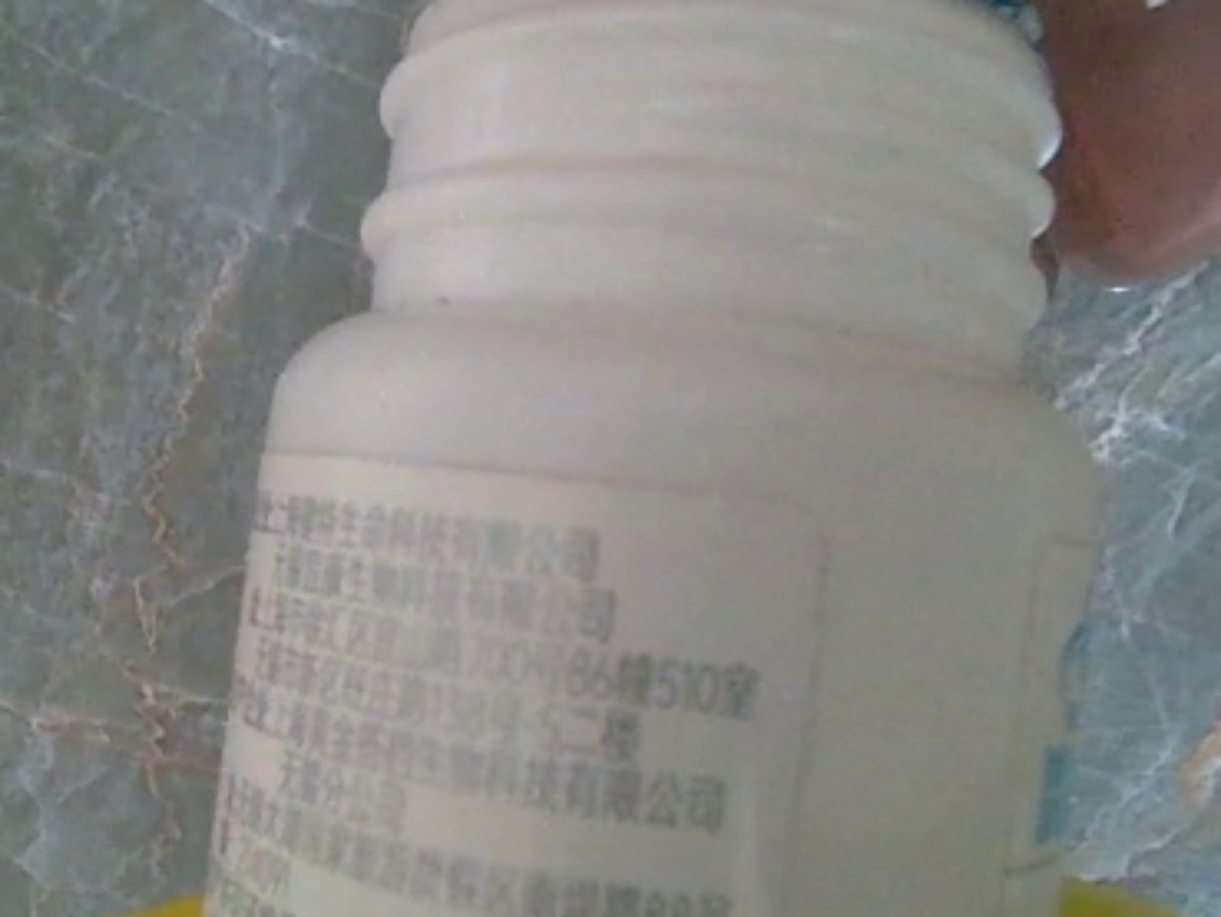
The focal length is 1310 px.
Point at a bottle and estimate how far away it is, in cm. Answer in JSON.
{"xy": [640, 842], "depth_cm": 5.4}
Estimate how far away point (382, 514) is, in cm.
5.8
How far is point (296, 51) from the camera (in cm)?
11.0
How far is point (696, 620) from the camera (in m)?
0.054
